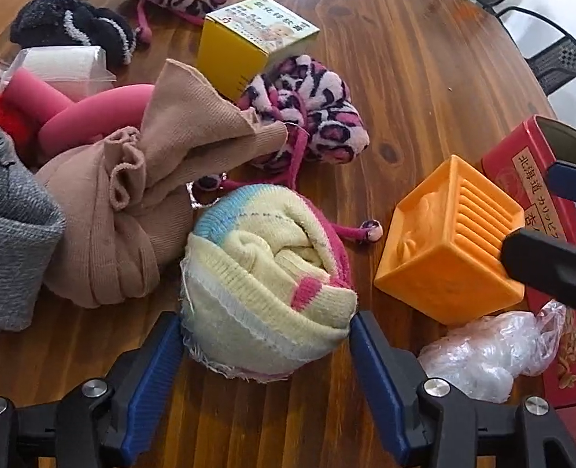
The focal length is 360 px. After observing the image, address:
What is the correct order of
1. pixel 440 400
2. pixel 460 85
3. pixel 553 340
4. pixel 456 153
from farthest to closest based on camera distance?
1. pixel 460 85
2. pixel 456 153
3. pixel 553 340
4. pixel 440 400

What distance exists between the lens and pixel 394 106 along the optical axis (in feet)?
0.780

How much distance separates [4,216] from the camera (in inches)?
2.64

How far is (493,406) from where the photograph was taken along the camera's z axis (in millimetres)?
72

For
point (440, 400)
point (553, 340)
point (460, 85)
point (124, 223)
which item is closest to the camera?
point (440, 400)

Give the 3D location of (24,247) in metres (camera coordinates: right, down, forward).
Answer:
(-0.067, 0.004, 0.072)

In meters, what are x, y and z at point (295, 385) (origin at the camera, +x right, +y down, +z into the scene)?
(0.004, 0.063, 0.139)

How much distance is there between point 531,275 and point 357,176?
0.385 feet

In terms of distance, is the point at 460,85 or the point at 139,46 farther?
the point at 460,85

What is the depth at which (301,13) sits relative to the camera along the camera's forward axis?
260 millimetres

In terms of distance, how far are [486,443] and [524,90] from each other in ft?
1.538

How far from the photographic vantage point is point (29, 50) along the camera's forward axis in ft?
0.394

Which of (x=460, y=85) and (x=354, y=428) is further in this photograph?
(x=460, y=85)

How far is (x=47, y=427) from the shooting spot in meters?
0.060

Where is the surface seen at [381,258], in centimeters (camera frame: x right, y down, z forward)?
(4.8, 1.3, 17.7)

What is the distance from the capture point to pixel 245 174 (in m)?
0.173

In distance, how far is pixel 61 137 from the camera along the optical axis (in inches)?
4.68

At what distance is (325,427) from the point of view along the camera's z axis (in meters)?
0.135

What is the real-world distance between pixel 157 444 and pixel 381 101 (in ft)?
0.799

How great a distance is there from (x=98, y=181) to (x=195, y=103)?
0.039 meters

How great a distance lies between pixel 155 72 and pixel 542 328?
0.253 meters

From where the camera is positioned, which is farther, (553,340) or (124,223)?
(553,340)

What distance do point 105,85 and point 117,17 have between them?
0.064 m
